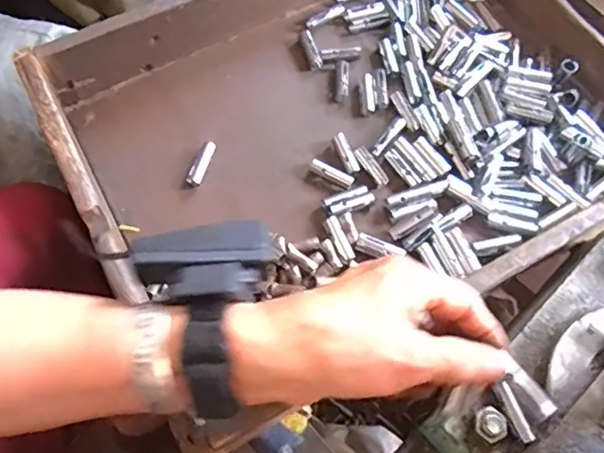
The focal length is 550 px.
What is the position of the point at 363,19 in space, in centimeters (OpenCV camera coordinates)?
(5.9, -19.9, 52.0)

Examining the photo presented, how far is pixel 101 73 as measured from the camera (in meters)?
0.456

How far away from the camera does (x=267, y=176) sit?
1.501ft

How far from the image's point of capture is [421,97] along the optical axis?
0.489 metres

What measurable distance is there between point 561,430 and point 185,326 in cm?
24.9

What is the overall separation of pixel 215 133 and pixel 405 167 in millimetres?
164

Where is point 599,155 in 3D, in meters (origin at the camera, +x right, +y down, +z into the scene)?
(0.241, -0.059, 0.461)

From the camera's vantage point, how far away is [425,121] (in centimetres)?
48.3

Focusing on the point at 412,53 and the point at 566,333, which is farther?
the point at 412,53

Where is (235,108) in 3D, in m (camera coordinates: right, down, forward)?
(-0.060, -0.107, 0.485)

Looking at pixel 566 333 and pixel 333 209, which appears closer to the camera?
pixel 566 333

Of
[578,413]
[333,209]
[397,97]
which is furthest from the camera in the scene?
[397,97]

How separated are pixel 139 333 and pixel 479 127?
0.348 meters

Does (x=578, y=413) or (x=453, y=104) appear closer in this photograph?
(x=578, y=413)

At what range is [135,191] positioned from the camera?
0.451 meters

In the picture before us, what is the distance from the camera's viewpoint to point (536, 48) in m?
0.519

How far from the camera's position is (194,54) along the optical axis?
1.637 ft

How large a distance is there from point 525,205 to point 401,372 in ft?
0.803

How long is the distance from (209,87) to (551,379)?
0.354m

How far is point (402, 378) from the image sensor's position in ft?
0.872

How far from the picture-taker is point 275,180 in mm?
457

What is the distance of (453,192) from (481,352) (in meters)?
0.188

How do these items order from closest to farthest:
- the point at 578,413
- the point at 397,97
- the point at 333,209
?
the point at 578,413
the point at 333,209
the point at 397,97
